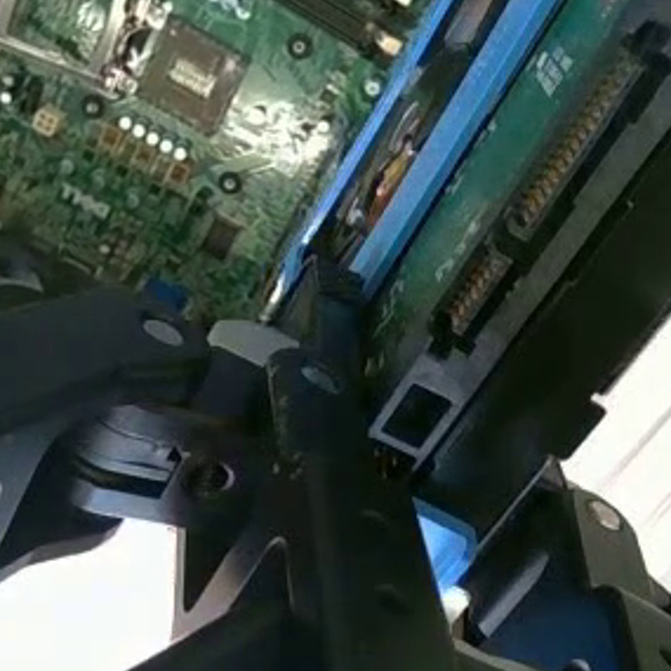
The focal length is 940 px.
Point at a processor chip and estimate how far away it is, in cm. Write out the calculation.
Pixel: (191, 78)
Opposite edges: (151, 54), (234, 98)
Size in pixels = sqrt((234 - 151)^2 + (98 - 54)^2) = 94 px
Actual size: about 4.3 cm
Distance from the camera = focal length * actual size / size in pixels = 940 * 4.3 / 94 = 43.0 cm
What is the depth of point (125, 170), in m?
0.47
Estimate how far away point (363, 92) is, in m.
0.44
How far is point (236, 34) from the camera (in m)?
0.43
